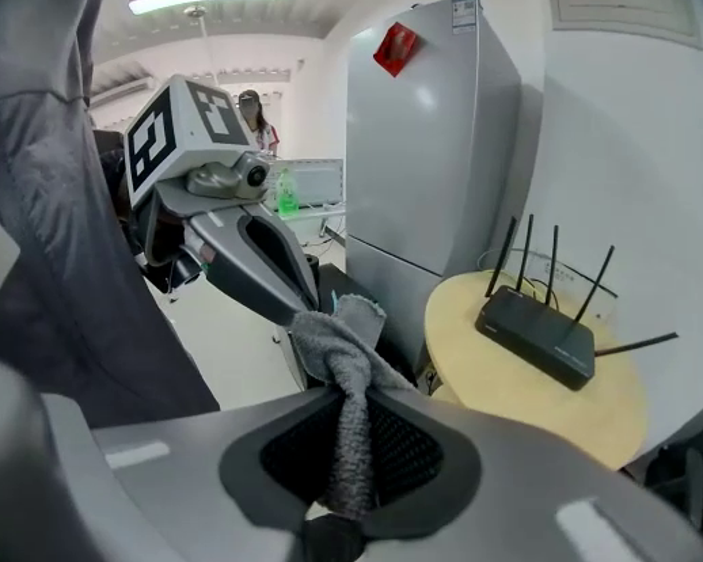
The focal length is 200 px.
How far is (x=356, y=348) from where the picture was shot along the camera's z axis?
0.371 feet

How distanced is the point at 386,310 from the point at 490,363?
0.588 meters

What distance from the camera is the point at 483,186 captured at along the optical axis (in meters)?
0.567

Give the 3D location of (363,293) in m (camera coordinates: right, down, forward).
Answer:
(0.050, 0.055, 0.877)

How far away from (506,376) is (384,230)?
0.607m

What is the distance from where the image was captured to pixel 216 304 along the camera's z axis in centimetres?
161.5

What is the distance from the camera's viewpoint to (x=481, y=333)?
0.362 meters

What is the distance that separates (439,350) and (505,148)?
2.612 feet

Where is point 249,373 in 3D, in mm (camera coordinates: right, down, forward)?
(-622, 560, 1097)

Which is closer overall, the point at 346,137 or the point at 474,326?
the point at 474,326

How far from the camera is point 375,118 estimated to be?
609mm

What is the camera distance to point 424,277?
671 millimetres

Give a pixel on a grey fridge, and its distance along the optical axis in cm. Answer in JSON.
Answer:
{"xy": [432, 133], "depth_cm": 48.5}

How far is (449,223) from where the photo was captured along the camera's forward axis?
0.542 metres

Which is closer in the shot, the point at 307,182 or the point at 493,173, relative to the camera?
the point at 493,173

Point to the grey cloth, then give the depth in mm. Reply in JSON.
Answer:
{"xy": [348, 350], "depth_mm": 112}

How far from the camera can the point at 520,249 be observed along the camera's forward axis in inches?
24.48

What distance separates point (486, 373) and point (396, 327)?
0.581m

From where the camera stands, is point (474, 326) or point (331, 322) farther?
point (474, 326)
